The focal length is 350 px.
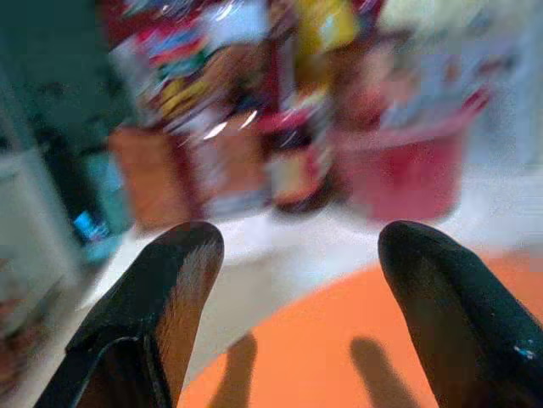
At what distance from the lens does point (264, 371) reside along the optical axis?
16.0 cm

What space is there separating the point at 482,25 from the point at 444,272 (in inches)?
13.78

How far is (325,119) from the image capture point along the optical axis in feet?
1.190

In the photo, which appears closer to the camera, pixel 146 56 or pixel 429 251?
pixel 429 251

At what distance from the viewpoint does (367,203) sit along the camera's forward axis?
0.315 meters

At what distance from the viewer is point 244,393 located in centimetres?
15.0

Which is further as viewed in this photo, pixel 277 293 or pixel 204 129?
pixel 204 129

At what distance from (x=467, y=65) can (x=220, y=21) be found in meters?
0.252

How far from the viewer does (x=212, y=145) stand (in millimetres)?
378

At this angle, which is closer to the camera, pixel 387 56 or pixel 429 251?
pixel 429 251

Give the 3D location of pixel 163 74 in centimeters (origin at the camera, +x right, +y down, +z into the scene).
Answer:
(-11.8, -13.8, 36.5)

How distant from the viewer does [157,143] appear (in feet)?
1.226

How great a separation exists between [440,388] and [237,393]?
0.103 m

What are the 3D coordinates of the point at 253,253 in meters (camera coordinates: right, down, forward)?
(-0.018, 0.043, 0.299)

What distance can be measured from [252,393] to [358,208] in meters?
0.216

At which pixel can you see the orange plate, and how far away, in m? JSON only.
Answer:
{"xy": [356, 348], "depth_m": 0.161}

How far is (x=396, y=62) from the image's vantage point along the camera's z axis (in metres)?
0.288

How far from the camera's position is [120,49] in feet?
1.196
